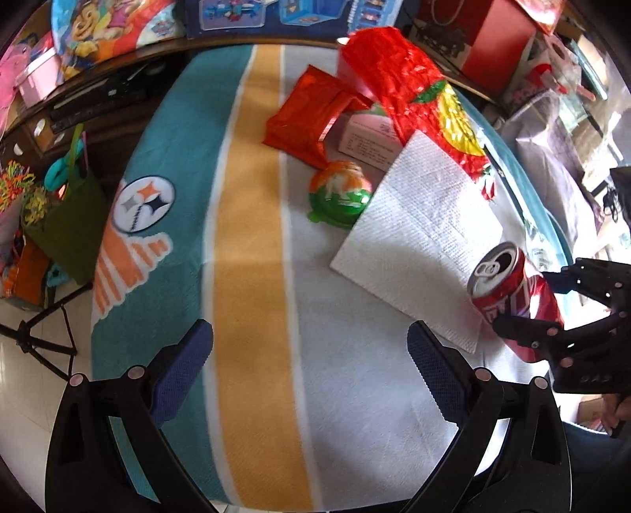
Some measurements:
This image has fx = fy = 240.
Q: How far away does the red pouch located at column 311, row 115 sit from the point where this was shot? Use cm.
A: 17.8
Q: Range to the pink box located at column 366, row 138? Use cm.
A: 18.7
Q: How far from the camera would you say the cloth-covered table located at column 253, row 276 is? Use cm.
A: 14.8
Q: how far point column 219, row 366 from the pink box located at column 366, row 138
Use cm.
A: 20.3
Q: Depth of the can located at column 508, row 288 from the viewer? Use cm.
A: 11.5
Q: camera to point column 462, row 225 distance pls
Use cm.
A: 17.9
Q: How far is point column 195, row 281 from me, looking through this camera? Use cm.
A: 14.0
